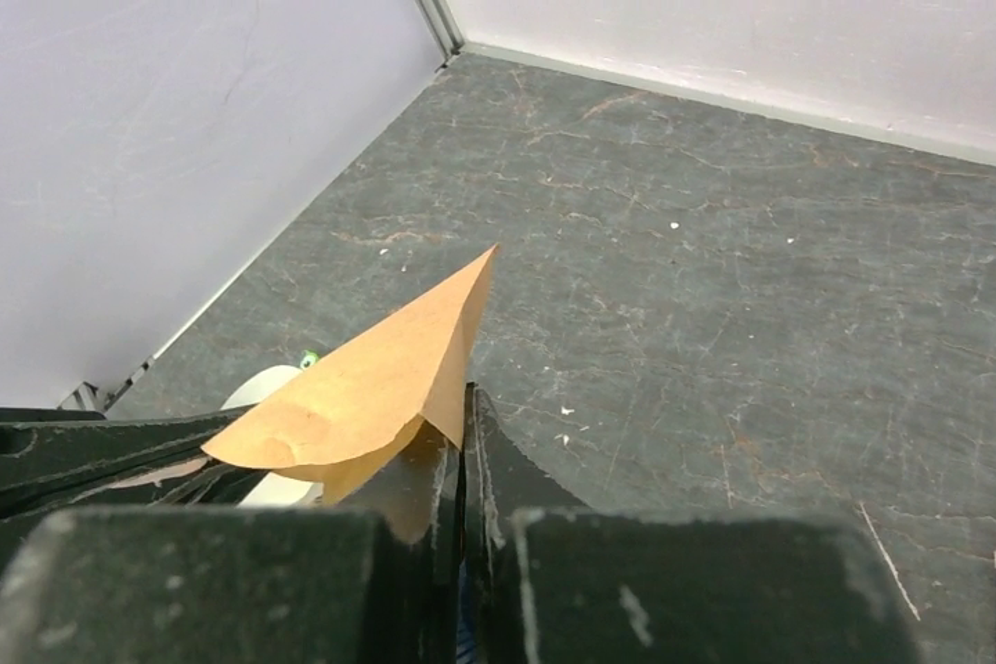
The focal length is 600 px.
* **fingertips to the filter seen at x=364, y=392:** 3 cm.
